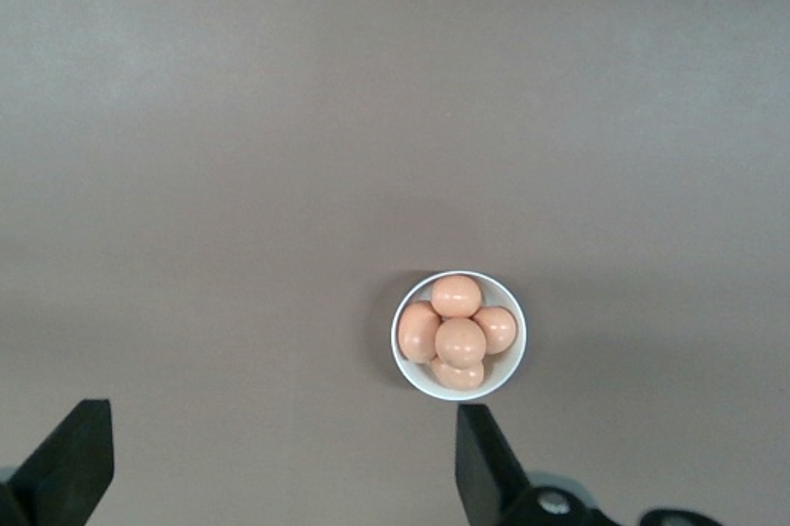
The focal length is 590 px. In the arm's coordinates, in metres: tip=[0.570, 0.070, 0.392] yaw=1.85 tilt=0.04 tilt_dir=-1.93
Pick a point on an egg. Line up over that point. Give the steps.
Egg: at (498, 325)
Spot straight below the gripper: (327, 228)
Offset right in the picture ≈ 0.149 m
Offset up in the picture ≈ -0.080 m
Picture right, in the arm's axes = (cos(yaw), sin(yaw)) = (cos(1.85), sin(1.85)) = (-0.276, 0.961)
Picture up, in the arm's axes = (-sin(yaw), cos(yaw)) = (-0.961, -0.276)
Move = offset right × picture right + offset up × picture up = 0.149 × (-0.276, 0.961) + (-0.080) × (-0.961, -0.276) = (0.036, 0.165) m
New position = tip + move = (0.570, 0.070) + (0.036, 0.165) = (0.606, 0.235) m
Distance to move = √(0.036² + 0.165²) = 0.169 m
Already lined up (within 0.02 m)? 0.169 ≥ 0.02, so no
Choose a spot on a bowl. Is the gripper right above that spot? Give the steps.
Bowl: at (498, 294)
Spot straight below the gripper: (327, 228)
Offset right in the picture ≈ 0.152 m
Offset up in the picture ≈ -0.057 m
Picture right, in the arm's axes = (cos(yaw), sin(yaw)) = (cos(1.85), sin(1.85)) = (-0.276, 0.961)
Picture up, in the arm's axes = (-sin(yaw), cos(yaw)) = (-0.961, -0.276)
Move = offset right × picture right + offset up × picture up = 0.152 × (-0.276, 0.961) + (-0.057) × (-0.961, -0.276) = (0.013, 0.162) m
New position = tip + move = (0.570, 0.070) + (0.013, 0.162) = (0.583, 0.232) m
Distance to move = √(0.013² + 0.162²) = 0.163 m
Lined up (within 0.02 m)? 0.163 ≥ 0.02, so no
